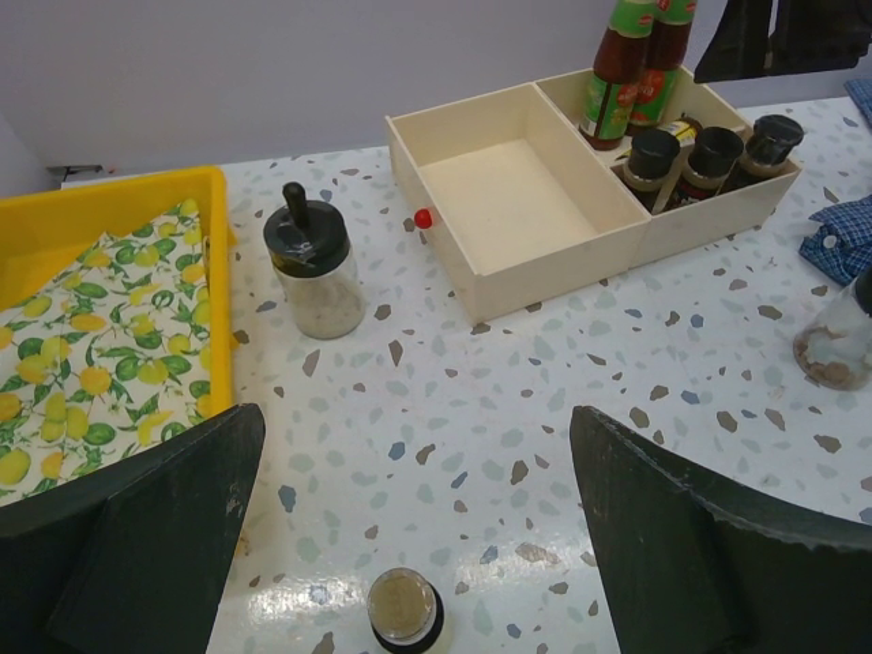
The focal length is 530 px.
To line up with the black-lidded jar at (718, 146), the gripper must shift right.
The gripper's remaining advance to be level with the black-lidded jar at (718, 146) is 0.340 m.
